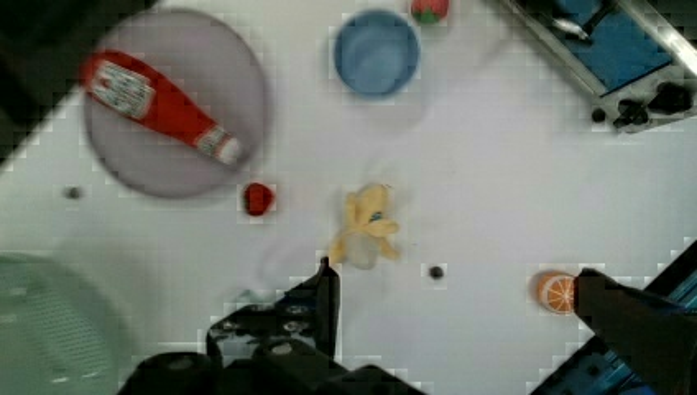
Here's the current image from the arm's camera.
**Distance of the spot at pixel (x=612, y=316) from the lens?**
Roughly 15 cm from the viewpoint.

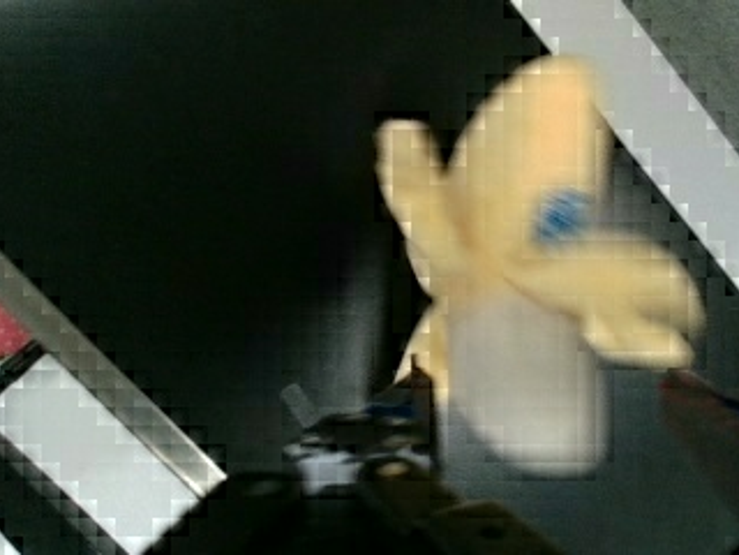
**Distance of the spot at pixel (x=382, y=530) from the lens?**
Roughly 10 cm from the viewpoint.

